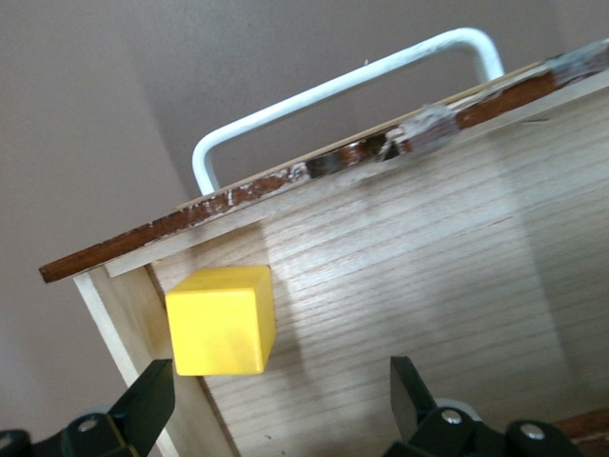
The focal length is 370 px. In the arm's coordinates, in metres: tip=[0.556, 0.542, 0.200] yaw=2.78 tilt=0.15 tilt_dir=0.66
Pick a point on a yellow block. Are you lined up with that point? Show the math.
Yellow block: at (221, 309)
Spot straight below the gripper: (298, 291)
Gap right in the image ≈ -0.036 m
Gap up in the image ≈ 0.010 m (measured parallel to the ground, though from here the point appears below the landing spot)
Image right, in the arm's axes = (cos(yaw), sin(yaw)) = (cos(2.78), sin(2.78)) = (-0.935, 0.354)
Image up, in the arm's axes = (-sin(yaw), cos(yaw)) = (-0.354, -0.935)
Move = gap right × image right + gap up × image up = -0.036 × (-0.935, 0.354) + 0.010 × (-0.354, -0.935) = (0.030, -0.022) m
Target = tip + move = (0.556, 0.542) + (0.030, -0.022) = (0.586, 0.520) m
Distance to move = √(0.030² + (-0.022)²) = 0.037 m
Lined up (within 0.02 m)? 0.037 ≥ 0.02, so no
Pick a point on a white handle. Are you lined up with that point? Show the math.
White handle: at (472, 40)
Spot straight below the gripper: (298, 291)
Gap right in the image ≈ 0.089 m
Gap up in the image ≈ 0.143 m
Image right, in the arm's axes = (cos(yaw), sin(yaw)) = (cos(2.78), sin(2.78)) = (-0.935, 0.354)
Image up, in the arm's axes = (-sin(yaw), cos(yaw)) = (-0.354, -0.935)
Move = gap right × image right + gap up × image up = 0.089 × (-0.935, 0.354) + 0.143 × (-0.354, -0.935) = (-0.134, -0.102) m
Target = tip + move = (0.556, 0.542) + (-0.134, -0.102) = (0.422, 0.440) m
Distance to move = √((-0.134)² + (-0.102)²) = 0.168 m
Lined up (within 0.02 m)? 0.168 ≥ 0.02, so no
